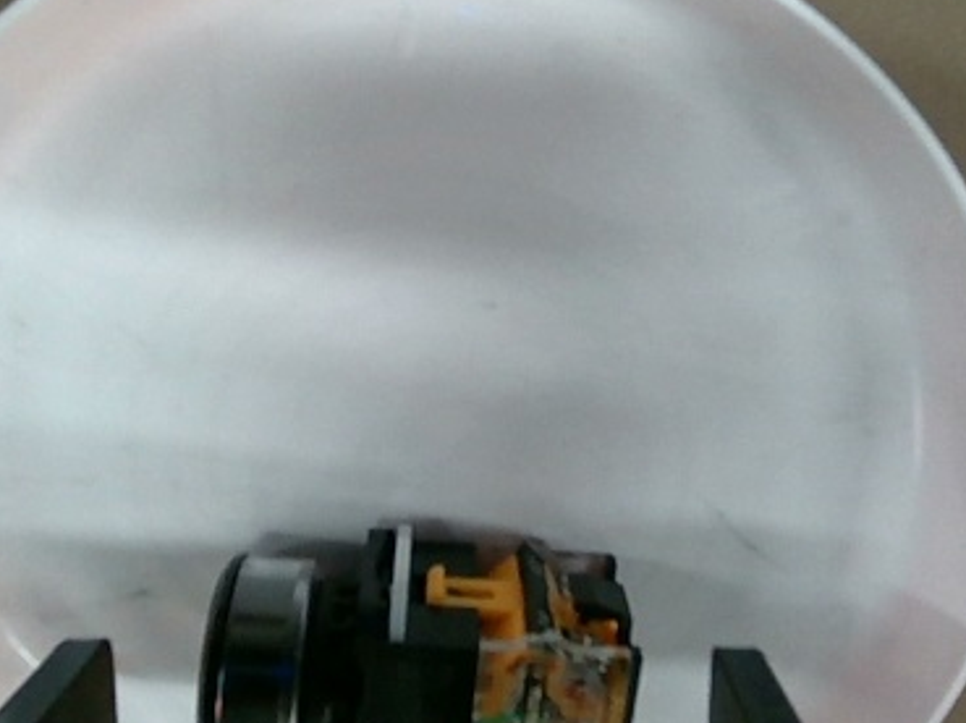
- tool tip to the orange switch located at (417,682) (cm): 1.3
